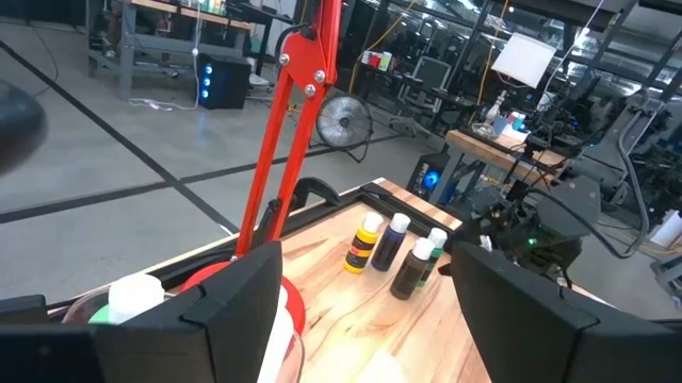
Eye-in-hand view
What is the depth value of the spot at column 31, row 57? around 3139 mm
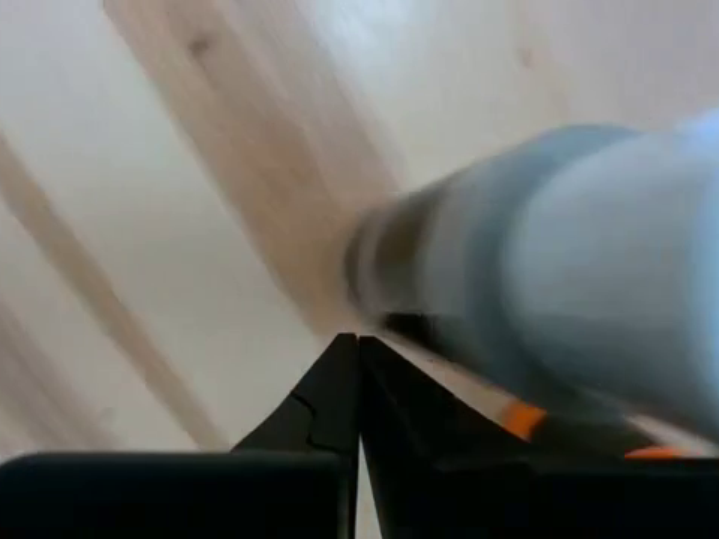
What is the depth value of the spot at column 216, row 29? around 108 mm
